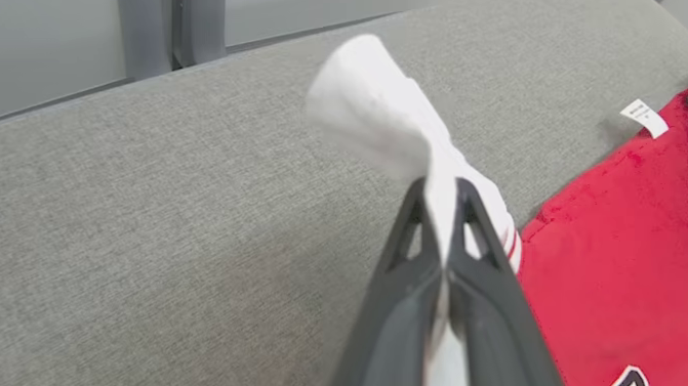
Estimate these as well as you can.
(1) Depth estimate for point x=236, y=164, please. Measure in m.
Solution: Its depth is about 0.269 meters.
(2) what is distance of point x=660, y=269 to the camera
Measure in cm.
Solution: Estimated at 29.3 centimeters.
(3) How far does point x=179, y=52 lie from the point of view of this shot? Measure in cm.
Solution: 61.8 centimeters or so.
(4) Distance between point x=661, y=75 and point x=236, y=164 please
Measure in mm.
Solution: Around 389 millimeters, point to point.
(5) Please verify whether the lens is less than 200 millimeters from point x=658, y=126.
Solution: No.
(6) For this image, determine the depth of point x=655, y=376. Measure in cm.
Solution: Point x=655, y=376 sits about 25.7 centimeters away.
